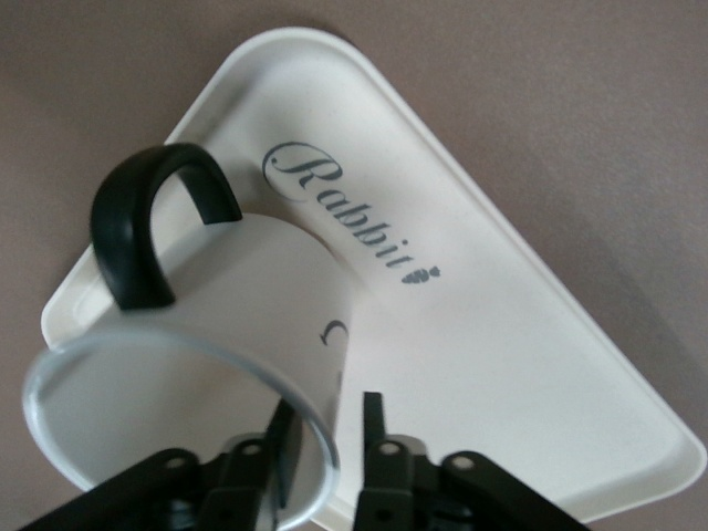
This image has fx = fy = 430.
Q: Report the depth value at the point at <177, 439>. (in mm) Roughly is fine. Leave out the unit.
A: 166
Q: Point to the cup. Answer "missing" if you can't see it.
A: <237, 332>
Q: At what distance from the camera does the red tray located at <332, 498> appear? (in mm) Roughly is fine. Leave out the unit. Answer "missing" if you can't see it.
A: missing
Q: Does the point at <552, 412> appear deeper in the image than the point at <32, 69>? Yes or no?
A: yes
